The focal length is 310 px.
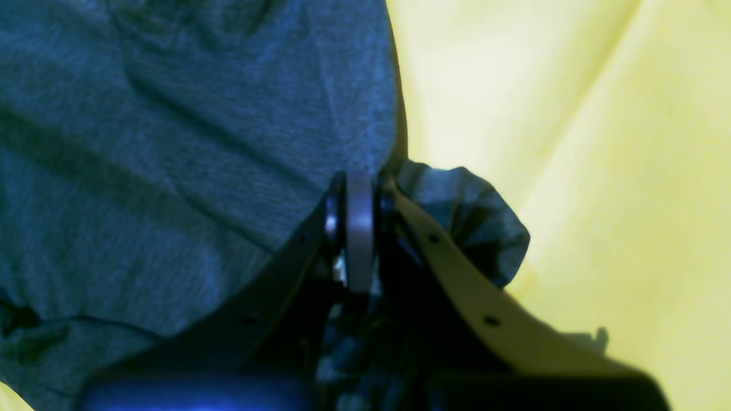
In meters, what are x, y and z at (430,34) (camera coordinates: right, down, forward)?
(0.029, -0.078, 0.143)

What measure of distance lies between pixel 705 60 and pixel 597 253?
104 mm

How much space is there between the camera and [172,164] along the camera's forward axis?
13.8cm

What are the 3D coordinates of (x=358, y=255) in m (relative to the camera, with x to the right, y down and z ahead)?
(-0.002, 0.015, 0.095)

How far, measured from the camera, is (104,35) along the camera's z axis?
133 mm

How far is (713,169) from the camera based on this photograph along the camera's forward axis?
14.8cm

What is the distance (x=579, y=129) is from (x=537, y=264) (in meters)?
0.066

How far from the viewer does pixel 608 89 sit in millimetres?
145

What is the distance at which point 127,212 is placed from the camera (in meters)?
0.139

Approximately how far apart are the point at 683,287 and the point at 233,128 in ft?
0.743

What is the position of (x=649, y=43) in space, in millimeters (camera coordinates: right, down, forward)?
(132, -76, 144)

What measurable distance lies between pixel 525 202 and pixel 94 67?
20.3 centimetres

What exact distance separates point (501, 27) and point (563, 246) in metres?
0.107

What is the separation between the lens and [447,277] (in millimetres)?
70

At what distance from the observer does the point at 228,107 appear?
0.443 feet

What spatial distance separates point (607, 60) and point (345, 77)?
12.2cm

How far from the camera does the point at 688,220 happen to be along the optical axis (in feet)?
0.493

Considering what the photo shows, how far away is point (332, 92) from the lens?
132 mm
